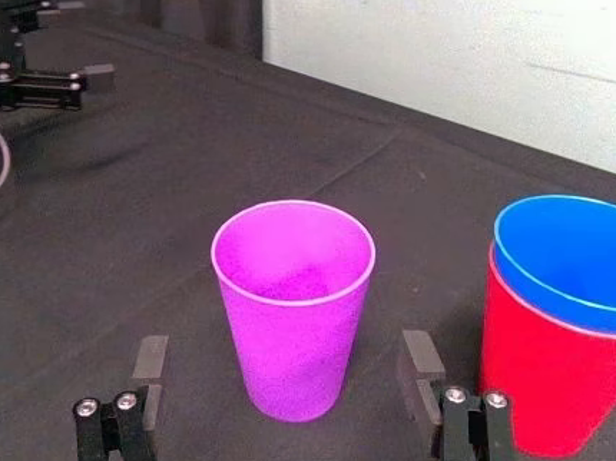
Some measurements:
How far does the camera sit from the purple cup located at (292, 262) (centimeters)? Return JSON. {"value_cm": 26.0}
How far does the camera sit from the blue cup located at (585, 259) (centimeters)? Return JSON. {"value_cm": 22.9}
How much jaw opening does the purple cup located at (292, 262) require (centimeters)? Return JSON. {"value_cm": 5.4}
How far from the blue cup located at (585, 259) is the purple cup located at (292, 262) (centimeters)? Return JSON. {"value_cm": 12.1}
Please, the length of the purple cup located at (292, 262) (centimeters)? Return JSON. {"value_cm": 9.2}
